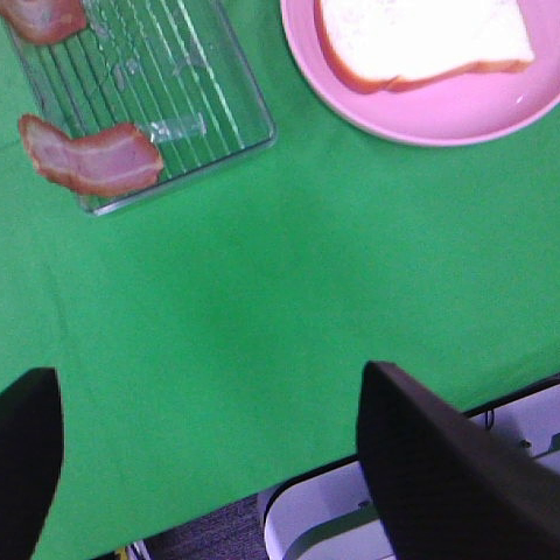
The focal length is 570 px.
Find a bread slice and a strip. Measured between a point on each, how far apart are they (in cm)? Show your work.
Bread slice: pixel (398, 46), depth ≈ 38.7 cm
Strip: pixel (112, 162), depth ≈ 40.1 cm
Offset in the image plane ≈ 20.7 cm
Depth offset = 40.1 − 38.7 = 1.4 cm
Straight-line distance = √(offset in the image plane² + depth offset²) = √(20.7² + 1.4²) = 20.7 cm
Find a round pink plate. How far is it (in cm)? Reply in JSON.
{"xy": [462, 110], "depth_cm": 40.3}
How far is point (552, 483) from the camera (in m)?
0.075
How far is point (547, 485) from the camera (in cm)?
7.4
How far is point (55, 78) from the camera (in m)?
0.414
